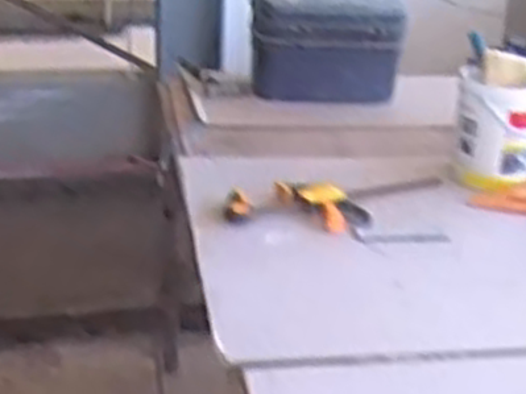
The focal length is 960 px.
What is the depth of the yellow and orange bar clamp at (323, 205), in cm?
168.2
